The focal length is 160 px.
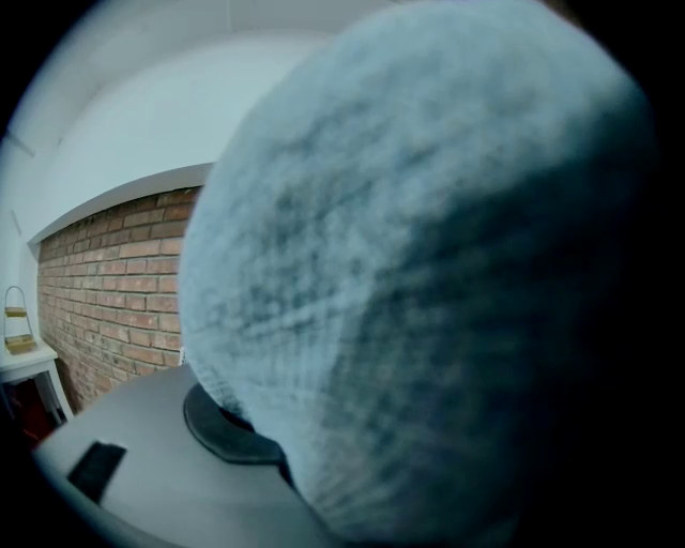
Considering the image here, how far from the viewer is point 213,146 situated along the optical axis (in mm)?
278
